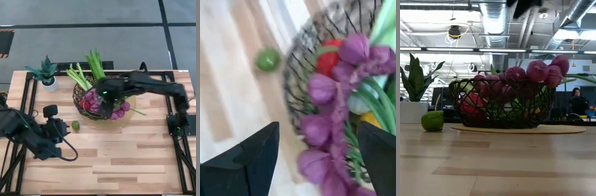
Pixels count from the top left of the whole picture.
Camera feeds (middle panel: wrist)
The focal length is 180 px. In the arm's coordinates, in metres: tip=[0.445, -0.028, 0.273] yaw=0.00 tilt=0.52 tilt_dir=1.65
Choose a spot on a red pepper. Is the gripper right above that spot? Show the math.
Red pepper: at (328, 51)
Going straight down, the gripper lands at: (313, 128)
Offset right in the picture ≈ 0.030 m
Offset up in the picture ≈ 0.134 m
Picture right, in the arm's axes = (cos(yaw), sin(yaw)) = (cos(0.00), sin(0.00)) = (1.000, 0.000)
Picture up, in the arm's axes = (-sin(yaw), cos(yaw)) = (0.000, 1.000)
Move = offset right × picture right + offset up × picture up = 0.030 × (1.000, 0.000) + 0.134 × (0.000, 1.000) = (0.030, 0.134) m
Target = tip + move = (0.445, -0.028) + (0.030, 0.134) = (0.475, 0.106) m
Length of the move = √(0.030² + 0.134²) = 0.137 m
Lined up (within 0.02 m)? 0.137 ≥ 0.02, so no
